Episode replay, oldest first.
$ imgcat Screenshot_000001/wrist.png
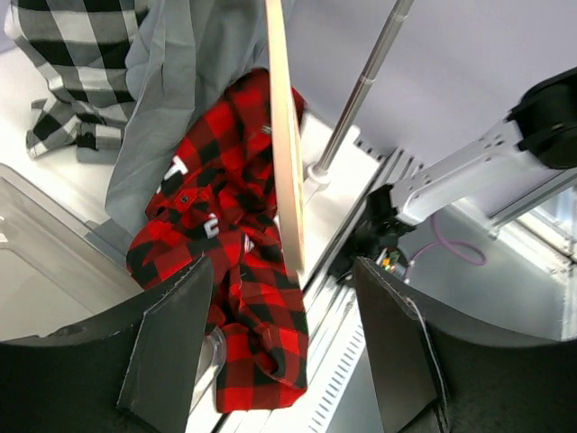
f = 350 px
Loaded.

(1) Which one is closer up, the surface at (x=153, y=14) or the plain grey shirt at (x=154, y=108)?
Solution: surface at (x=153, y=14)
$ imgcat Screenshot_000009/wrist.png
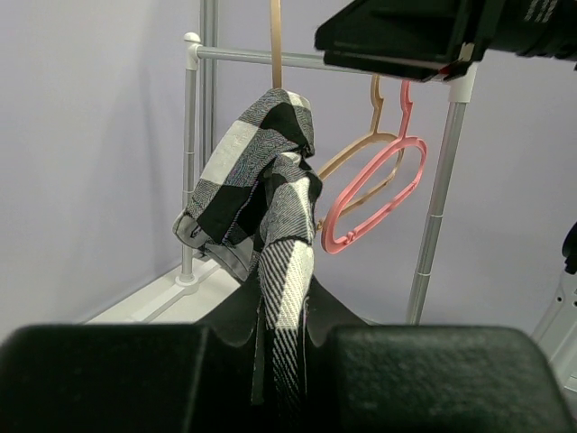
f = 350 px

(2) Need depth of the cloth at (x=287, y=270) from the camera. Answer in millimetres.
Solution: 100
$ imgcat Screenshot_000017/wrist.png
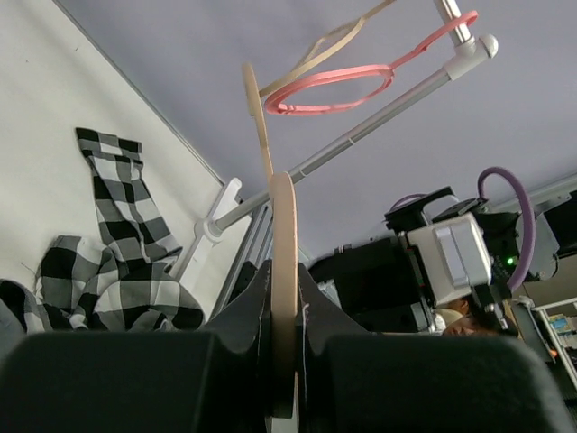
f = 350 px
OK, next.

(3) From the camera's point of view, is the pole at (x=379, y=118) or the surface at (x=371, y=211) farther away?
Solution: surface at (x=371, y=211)
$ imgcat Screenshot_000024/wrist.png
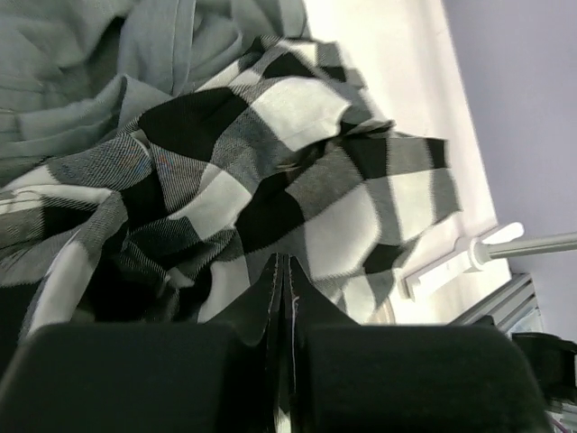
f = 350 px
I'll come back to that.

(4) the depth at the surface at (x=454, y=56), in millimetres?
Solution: 680
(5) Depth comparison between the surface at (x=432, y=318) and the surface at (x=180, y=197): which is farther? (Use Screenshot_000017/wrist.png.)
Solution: surface at (x=180, y=197)
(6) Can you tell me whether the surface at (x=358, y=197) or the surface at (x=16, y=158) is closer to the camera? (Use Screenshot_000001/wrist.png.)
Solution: surface at (x=16, y=158)
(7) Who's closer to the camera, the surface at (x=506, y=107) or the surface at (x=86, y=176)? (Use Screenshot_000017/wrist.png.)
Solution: surface at (x=86, y=176)
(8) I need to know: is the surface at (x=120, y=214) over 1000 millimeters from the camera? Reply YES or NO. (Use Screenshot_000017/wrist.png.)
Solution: NO
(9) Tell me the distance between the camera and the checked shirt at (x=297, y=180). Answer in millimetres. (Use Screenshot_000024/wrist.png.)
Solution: 187
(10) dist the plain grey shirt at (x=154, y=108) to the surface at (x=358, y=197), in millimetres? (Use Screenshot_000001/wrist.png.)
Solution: 447
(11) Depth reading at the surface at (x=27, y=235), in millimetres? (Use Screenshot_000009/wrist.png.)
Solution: 595
